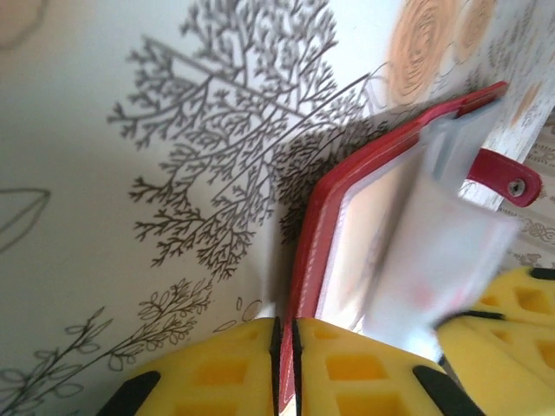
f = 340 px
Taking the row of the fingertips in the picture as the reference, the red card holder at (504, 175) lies above it.
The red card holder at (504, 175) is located 16.3 centimeters from the end effector's fingertips.
